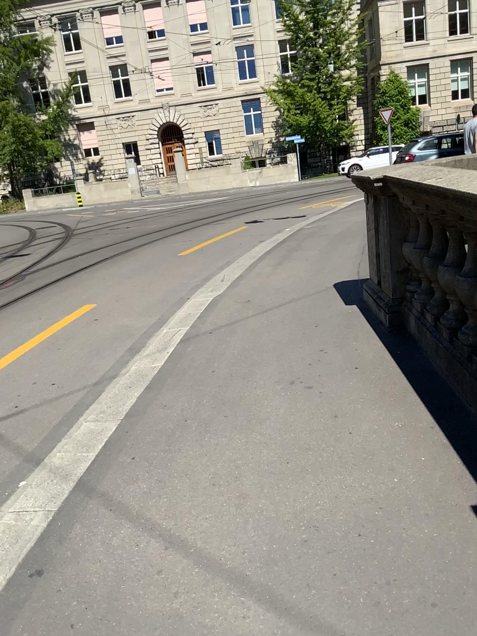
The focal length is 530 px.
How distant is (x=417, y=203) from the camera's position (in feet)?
9.63

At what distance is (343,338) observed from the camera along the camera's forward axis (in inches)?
147

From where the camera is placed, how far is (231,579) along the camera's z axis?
1.76m

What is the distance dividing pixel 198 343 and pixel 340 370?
46.9 inches

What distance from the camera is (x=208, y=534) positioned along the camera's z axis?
199 cm

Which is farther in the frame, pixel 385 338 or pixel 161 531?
pixel 385 338

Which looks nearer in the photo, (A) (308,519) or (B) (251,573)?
(B) (251,573)

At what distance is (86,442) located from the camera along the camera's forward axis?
279 centimetres

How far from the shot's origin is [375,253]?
152 inches

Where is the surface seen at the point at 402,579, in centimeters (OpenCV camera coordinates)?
(51, 82, 165)

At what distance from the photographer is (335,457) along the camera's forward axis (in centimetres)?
234

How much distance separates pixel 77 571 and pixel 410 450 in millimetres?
1429

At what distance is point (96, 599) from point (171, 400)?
4.71 ft

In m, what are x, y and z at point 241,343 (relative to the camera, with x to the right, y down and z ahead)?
(0.01, 0.19, 3.86)

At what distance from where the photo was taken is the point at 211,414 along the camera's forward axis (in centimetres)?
290

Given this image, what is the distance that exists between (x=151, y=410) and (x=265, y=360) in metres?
0.86

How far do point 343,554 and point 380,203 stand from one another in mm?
2473

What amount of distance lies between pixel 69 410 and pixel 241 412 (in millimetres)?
1272

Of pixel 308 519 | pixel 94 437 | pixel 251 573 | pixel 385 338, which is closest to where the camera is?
pixel 251 573

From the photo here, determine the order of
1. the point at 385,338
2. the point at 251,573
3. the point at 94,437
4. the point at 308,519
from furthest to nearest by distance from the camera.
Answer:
the point at 385,338
the point at 94,437
the point at 308,519
the point at 251,573

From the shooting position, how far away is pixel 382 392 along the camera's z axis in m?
2.89

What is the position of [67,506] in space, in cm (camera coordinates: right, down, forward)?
(-74, 82, 229)

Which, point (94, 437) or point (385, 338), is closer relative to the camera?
point (94, 437)
